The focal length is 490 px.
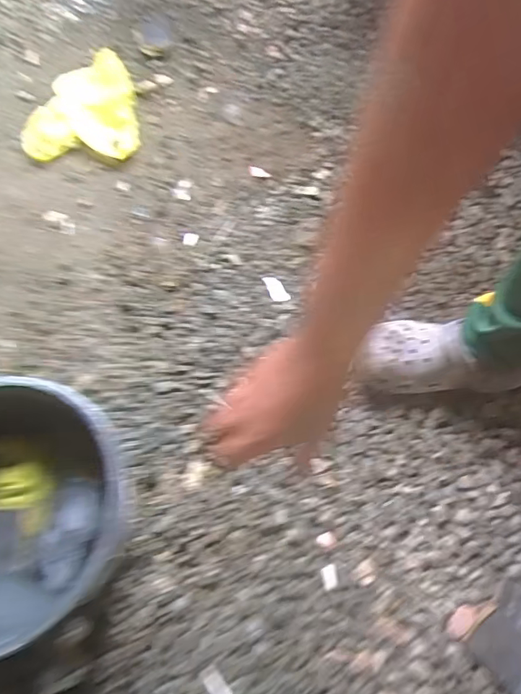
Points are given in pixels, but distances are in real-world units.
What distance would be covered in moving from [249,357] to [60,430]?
0.302m

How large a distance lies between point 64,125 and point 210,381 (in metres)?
0.579

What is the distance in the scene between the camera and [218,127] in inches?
38.77

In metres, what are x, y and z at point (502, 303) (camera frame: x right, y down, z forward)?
(0.323, -0.058, 0.654)

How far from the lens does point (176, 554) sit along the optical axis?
2.224 feet

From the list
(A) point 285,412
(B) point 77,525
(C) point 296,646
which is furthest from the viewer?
(C) point 296,646

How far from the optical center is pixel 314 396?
0.355 meters

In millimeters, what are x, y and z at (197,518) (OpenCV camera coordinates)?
(-91, 246, 701)

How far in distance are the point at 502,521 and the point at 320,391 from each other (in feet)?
1.733

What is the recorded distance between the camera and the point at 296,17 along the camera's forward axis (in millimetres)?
1107

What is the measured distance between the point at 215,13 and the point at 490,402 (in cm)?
101.1

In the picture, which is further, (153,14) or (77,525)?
(153,14)

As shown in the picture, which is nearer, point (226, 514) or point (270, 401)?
point (270, 401)

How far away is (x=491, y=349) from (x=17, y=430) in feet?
2.198

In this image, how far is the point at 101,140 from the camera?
94.1 cm

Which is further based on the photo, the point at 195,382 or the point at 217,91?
the point at 217,91

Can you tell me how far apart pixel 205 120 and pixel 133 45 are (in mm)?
263

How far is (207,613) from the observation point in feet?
2.138

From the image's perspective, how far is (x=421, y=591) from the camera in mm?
663

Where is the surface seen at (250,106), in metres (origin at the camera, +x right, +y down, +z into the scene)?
(-0.020, -0.496, 1.009)

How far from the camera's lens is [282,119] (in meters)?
1.000

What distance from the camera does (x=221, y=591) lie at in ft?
2.177

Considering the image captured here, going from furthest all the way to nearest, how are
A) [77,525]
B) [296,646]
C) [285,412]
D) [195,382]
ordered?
1. [195,382]
2. [296,646]
3. [77,525]
4. [285,412]
